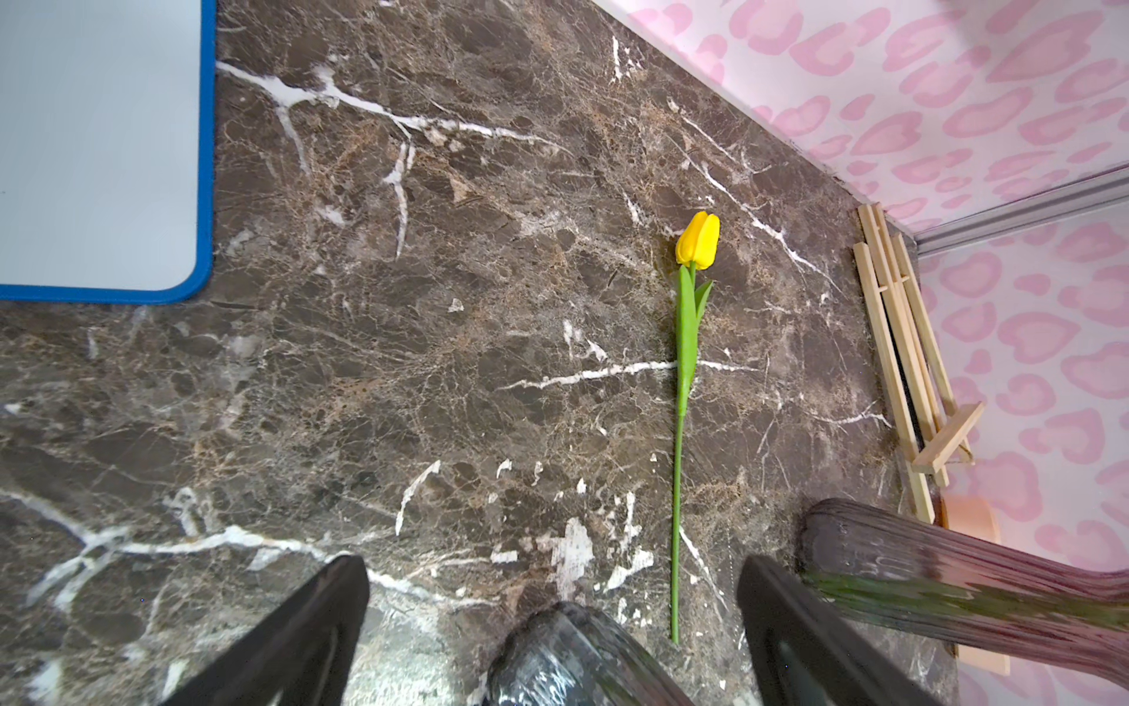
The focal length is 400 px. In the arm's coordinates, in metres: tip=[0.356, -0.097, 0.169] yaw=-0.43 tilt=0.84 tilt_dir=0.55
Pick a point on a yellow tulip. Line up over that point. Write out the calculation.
Yellow tulip: pixel (695, 251)
Spot straight below the gripper: (408, 496)
Gap right in the image ~ 0.218 m
Gap up in the image ~ 0.175 m
Image right, in the arm's axes = (cos(yaw), sin(yaw)) = (cos(-0.43), sin(-0.43)) = (0.909, -0.417)
Image up, in the arm's axes = (-sin(yaw), cos(yaw)) = (0.417, 0.909)
Move = gap right * image right + gap up * image up = 0.218 * (0.909, -0.417) + 0.175 * (0.417, 0.909) = (0.271, 0.068) m
Goal = tip + move = (0.356, -0.097) + (0.271, 0.068) = (0.627, -0.029) m
Length of the move = sqrt(0.271**2 + 0.068**2) = 0.279 m
Lined up before moving (within 0.02 m)? 0.279 >= 0.02, so no
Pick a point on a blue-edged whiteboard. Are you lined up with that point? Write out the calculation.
Blue-edged whiteboard: pixel (107, 67)
Spot straight below the gripper: (408, 496)
Gap right in the image ~ -0.148 m
Gap up in the image ~ 0.190 m
Image right, in the arm's axes = (cos(yaw), sin(yaw)) = (cos(-0.43), sin(-0.43)) = (0.909, -0.417)
Image up, in the arm's axes = (-sin(yaw), cos(yaw)) = (0.417, 0.909)
Move = gap right * image right + gap up * image up = -0.148 * (0.909, -0.417) + 0.190 * (0.417, 0.909) = (-0.055, 0.234) m
Goal = tip + move = (0.356, -0.097) + (-0.055, 0.234) = (0.301, 0.137) m
Length of the move = sqrt((-0.055)**2 + 0.234**2) = 0.240 m
Lined up (within 0.02 m)? 0.240 >= 0.02, so no
